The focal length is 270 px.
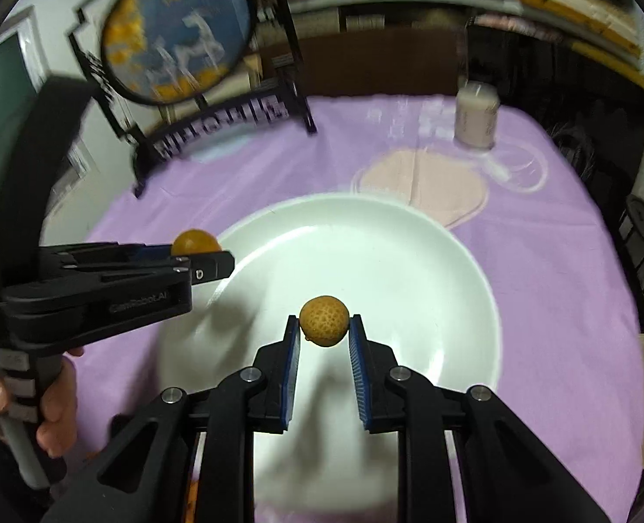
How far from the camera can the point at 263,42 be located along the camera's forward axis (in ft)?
2.83

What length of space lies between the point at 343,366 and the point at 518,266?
178mm

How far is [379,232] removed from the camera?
0.772ft

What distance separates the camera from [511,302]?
0.590 ft

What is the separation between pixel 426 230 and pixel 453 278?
0.05m

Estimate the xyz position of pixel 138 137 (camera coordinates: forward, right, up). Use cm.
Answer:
(41.4, -38.0, 25.2)

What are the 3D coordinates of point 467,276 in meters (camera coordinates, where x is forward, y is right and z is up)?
(0.178, 0.108, -0.011)

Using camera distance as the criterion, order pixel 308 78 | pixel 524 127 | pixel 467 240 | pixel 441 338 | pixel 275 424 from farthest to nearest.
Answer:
pixel 308 78 > pixel 524 127 > pixel 467 240 > pixel 441 338 > pixel 275 424

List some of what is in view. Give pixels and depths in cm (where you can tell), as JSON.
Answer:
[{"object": "small bumpy yellow fruit", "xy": [324, 326], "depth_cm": 11.1}, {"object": "black stand", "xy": [173, 37]}]

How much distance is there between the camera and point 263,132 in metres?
0.48

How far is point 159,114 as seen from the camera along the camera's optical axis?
1.17 m

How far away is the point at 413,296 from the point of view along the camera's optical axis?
0.661ft

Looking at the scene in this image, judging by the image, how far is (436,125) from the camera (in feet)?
1.25

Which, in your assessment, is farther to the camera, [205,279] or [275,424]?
[205,279]

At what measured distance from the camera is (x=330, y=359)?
188 millimetres

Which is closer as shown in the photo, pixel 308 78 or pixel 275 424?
pixel 275 424

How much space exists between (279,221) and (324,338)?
0.546 feet
